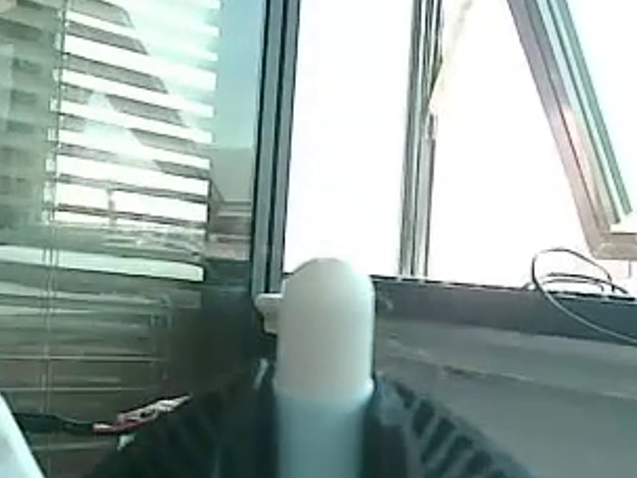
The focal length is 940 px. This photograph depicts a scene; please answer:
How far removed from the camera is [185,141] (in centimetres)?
82.5

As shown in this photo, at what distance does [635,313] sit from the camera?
506mm

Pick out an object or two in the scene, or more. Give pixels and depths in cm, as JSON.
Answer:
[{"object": "pen", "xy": [315, 424], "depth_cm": 12.2}]

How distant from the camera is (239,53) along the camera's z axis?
84.8 centimetres

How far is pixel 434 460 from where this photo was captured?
108 millimetres

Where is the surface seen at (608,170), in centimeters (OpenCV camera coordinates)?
(33.5, -7.9, 107.1)

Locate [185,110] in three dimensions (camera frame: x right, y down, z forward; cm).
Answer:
(-11.5, -11.2, 82.6)

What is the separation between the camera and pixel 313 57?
2.884 ft

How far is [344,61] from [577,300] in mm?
440

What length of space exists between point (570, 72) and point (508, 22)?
0.309ft

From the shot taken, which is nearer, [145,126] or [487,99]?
[145,126]

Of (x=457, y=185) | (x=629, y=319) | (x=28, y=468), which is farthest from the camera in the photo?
(x=457, y=185)

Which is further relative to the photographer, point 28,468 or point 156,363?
point 156,363

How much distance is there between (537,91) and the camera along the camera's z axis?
3.487 ft

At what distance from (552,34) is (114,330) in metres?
0.572

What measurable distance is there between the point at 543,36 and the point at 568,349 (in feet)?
1.886

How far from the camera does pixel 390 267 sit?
0.941 m

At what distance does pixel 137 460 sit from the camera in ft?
0.356
